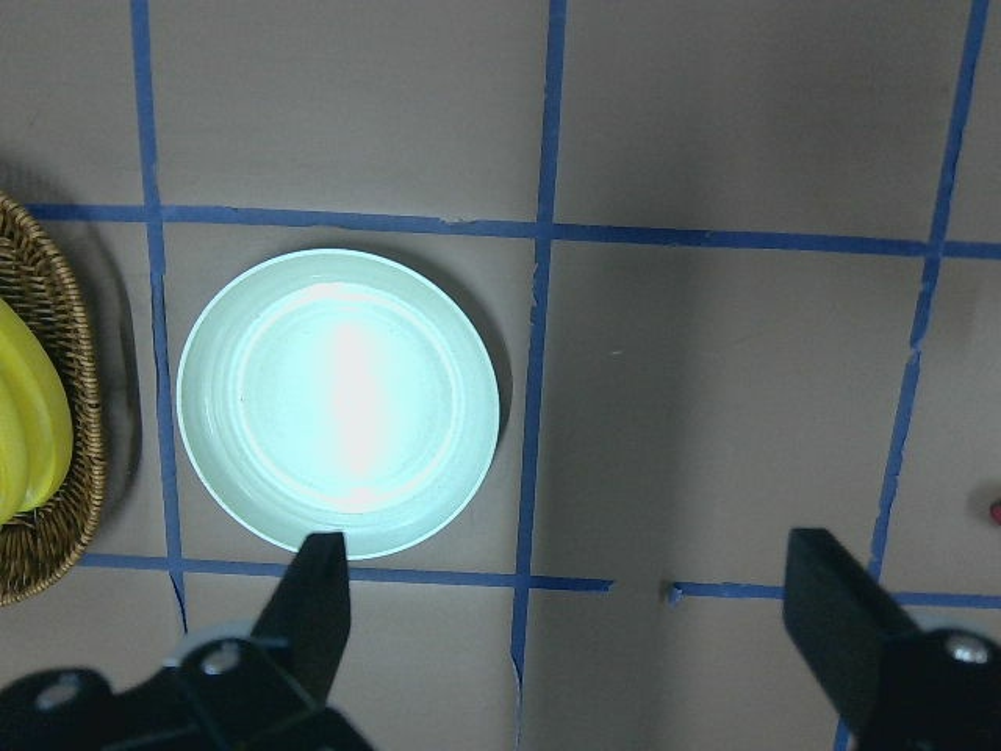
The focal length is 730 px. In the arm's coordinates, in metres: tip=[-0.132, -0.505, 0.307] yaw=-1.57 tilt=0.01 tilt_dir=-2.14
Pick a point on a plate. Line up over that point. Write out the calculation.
Plate: pixel (338, 406)
Spot straight below the gripper: (538, 331)
Offset right in the image ≈ -0.127 m
Offset up in the image ≈ -0.046 m
Image right, in the arm's axes = (cos(yaw), sin(yaw)) = (cos(-1.57), sin(-1.57)) = (0.001, -1.000)
Image up, in the arm's axes = (-sin(yaw), cos(yaw)) = (1.000, 0.001)
Move = offset right * image right + offset up * image up = -0.127 * (0.001, -1.000) + (-0.046) * (1.000, 0.001) = (-0.046, 0.127) m
Target = tip + move = (-0.132, -0.505) + (-0.046, 0.127) = (-0.178, -0.378) m
Length of the move = sqrt((-0.046)^2 + 0.127^2) = 0.135 m
Already lined up (within 0.02 m)? 0.135 >= 0.02, so no
